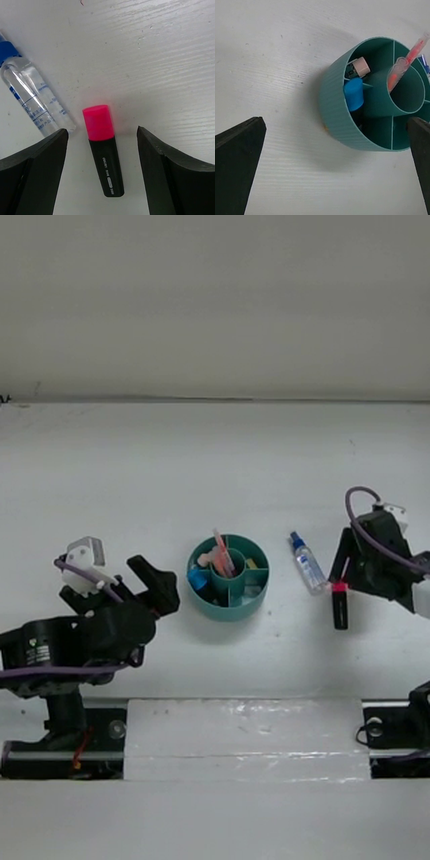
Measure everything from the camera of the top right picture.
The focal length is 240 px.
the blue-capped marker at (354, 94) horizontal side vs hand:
Right
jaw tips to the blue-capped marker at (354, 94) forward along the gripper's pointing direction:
88 mm
